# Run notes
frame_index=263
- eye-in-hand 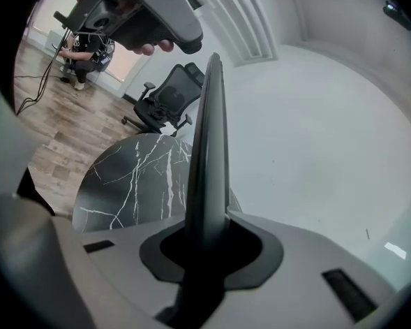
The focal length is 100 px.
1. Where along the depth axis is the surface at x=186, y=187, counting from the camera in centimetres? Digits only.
40.9
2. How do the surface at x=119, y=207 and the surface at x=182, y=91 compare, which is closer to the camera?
surface at x=119, y=207
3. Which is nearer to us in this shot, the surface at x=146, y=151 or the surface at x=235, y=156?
surface at x=146, y=151
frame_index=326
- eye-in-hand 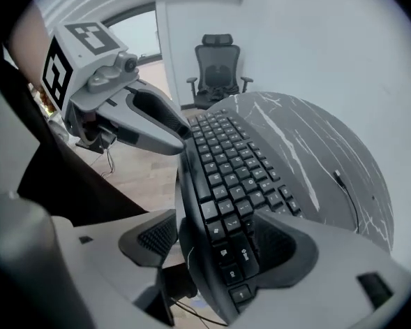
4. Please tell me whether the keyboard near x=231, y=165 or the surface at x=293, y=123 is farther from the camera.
surface at x=293, y=123
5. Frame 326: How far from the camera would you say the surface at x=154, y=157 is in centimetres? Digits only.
124.9
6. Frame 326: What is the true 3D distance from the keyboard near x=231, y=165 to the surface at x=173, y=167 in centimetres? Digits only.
108.4
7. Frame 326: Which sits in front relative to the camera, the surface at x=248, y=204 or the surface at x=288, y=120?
surface at x=248, y=204
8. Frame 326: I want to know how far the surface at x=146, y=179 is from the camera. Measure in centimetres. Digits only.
108.9
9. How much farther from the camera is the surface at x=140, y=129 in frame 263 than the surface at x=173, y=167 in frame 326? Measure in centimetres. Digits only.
19.4
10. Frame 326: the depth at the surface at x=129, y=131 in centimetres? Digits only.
8.6
